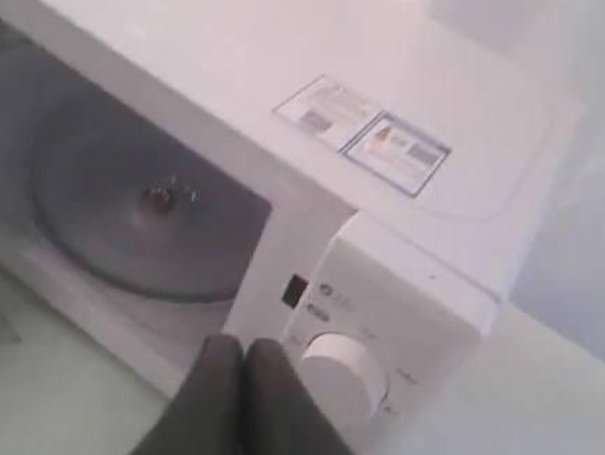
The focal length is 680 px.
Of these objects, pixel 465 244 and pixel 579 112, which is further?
pixel 579 112

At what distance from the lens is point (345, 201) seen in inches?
13.45

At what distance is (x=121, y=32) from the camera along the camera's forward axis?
383 mm

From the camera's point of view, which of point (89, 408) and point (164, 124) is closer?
point (164, 124)

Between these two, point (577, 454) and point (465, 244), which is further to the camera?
point (577, 454)

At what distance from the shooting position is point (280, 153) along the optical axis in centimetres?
35.2

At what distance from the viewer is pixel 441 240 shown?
0.344 m

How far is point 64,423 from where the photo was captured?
0.486 meters

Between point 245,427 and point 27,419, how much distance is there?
440mm

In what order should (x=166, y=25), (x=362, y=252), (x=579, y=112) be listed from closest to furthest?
1. (x=362, y=252)
2. (x=166, y=25)
3. (x=579, y=112)

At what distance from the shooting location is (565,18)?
0.666 m

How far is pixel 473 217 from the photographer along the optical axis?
0.367 meters

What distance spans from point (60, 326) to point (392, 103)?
0.314 m

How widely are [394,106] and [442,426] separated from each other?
315 mm

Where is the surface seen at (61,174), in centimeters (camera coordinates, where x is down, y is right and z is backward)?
(-4.5, -20.7, -57.6)

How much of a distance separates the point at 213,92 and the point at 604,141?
481 millimetres

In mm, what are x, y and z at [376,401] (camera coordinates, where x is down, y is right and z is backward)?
(86, 36, -348)

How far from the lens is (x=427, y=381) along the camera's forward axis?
1.108ft

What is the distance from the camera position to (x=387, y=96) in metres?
0.431

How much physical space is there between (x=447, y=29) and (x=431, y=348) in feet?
1.000

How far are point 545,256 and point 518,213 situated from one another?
1.454ft

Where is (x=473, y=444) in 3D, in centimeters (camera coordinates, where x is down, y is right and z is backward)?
(18.5, 14.4, -61.0)

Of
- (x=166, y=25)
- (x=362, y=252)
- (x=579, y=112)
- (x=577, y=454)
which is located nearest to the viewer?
(x=362, y=252)
